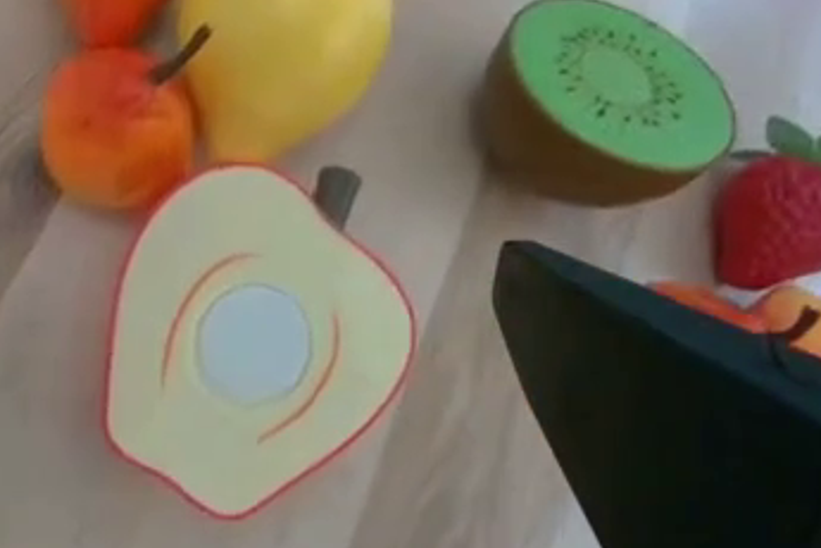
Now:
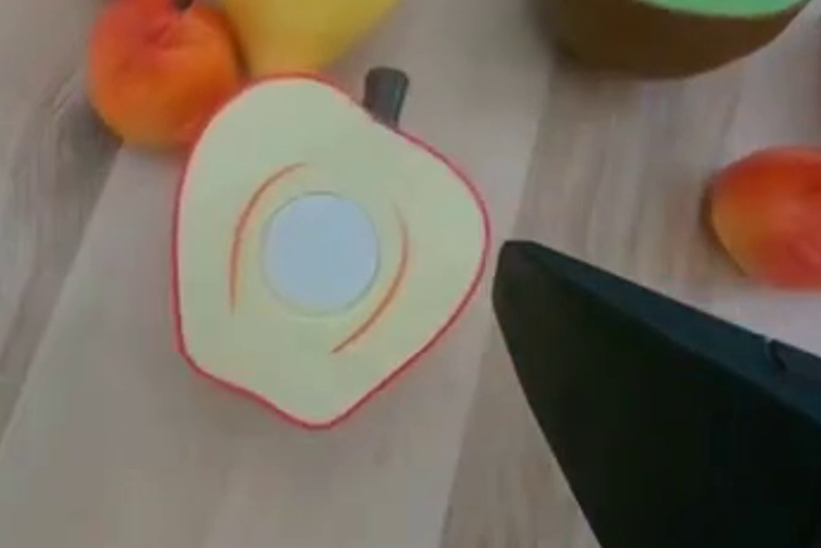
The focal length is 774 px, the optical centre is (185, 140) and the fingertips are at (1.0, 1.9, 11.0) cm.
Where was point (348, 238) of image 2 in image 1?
[283, 332]
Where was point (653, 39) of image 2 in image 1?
[581, 173]
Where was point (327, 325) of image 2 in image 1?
[251, 415]
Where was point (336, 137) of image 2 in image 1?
[287, 232]
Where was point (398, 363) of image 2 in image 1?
[310, 463]
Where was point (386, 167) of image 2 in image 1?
[329, 269]
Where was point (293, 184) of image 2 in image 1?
[239, 273]
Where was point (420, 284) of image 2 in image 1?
[344, 386]
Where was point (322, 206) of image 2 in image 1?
[262, 298]
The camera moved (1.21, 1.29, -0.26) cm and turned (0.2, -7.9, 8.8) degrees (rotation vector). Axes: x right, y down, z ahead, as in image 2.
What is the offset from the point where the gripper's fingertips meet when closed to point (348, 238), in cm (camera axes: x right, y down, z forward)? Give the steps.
Match in image 1: (283, 332)
Lens distortion: small
Corrected for the turn = (283, 332) rotated by (-0.2, 7.9, -8.8) degrees = (424, 315)
Disparity in y = 315 − 238 = 77 px
Pixels from centre = 315 − 140 = 175 px
Depth = (focal length × move down − pixels from centre × move ahead) ÷ disparity = (774 × 1.29 − 175 × (-0.26)) ÷ 77 = (998.46 − (-45.5)) ÷ 77 = 1043.96 ÷ 77 = 13.6 cm
Right of the camera = (x − centre x) × depth ÷ focal length = (348 − 185) × 13.6 ÷ 774 = 2.9 cm
Down from the camera = (y − centre y) × depth ÷ focal length = (238 − 140) × 13.6 ÷ 774 = 1.7 cm
Offset = (right, down, depth) − fingertips = (2.9, 1.7, 13.6) − (1.0, 1.9, 11.0) = (1.9, -0.2, 2.6) cm
Between the fingers? no
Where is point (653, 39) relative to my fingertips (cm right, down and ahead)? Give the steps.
Match in image 1: (581, 173)
Lens distortion: small
Corrected for the turn = (581, 173) rotated by (-0.2, 7.9, -8.8) degrees = (727, 104)
Disparity in x = 727 − 653 = 74 px
Pixels from centre = 727 − 185 = 542 px
Depth = (focal length × move right − pixels from centre × move ahead) ÷ disparity = (774 × 1.21 − 542 × (-0.26)) ÷ 74 = (936.54 − (-140.92)) ÷ 74 = 1077.46 ÷ 74 = 14.6 cm
Right of the camera = (x − centre x) × depth ÷ focal length = (653 − 185) × 14.6 ÷ 774 = 8.8 cm
Down from the camera = (y − centre y) × depth ÷ focal length = (39 − 140) × 14.6 ÷ 774 = -1.9 cm
Offset = (right, down, depth) − fingertips = (8.8, -1.9, 14.6) − (1.0, 1.9, 11.0) = (7.8, -3.8, 3.6) cm
Between the fingers? no
